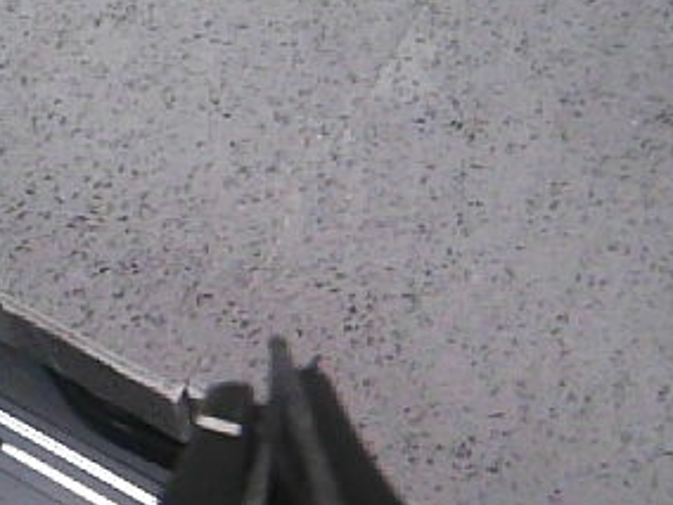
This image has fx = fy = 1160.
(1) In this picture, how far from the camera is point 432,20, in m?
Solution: 0.37 meters
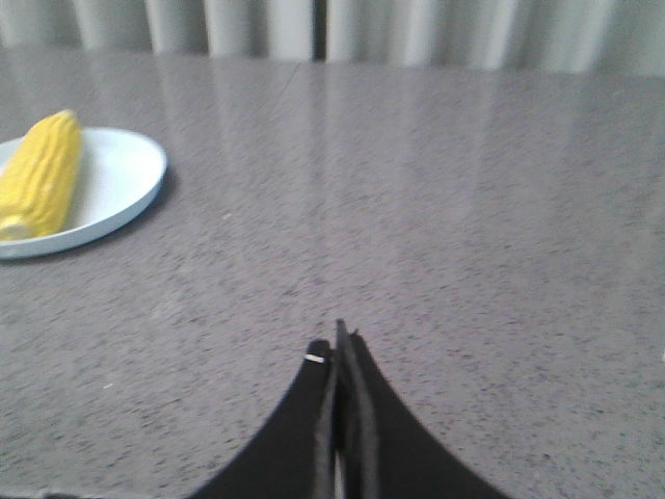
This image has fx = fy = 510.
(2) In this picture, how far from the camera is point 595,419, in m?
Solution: 0.26 meters
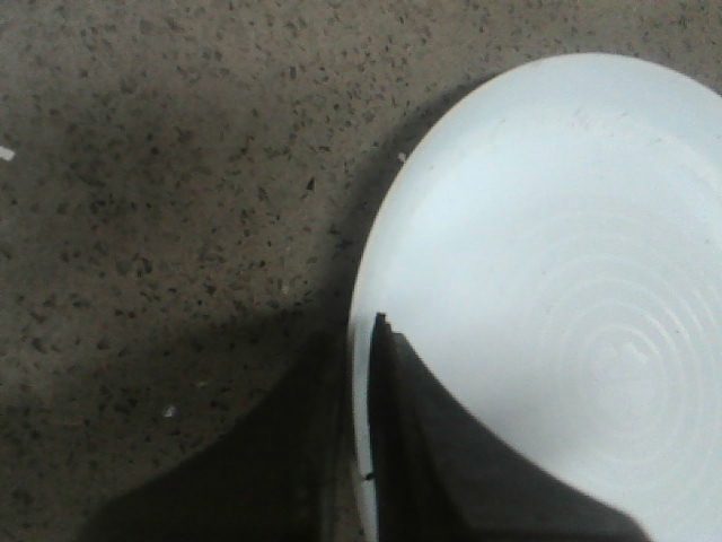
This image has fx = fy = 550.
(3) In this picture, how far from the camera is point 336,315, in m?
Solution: 0.14 meters
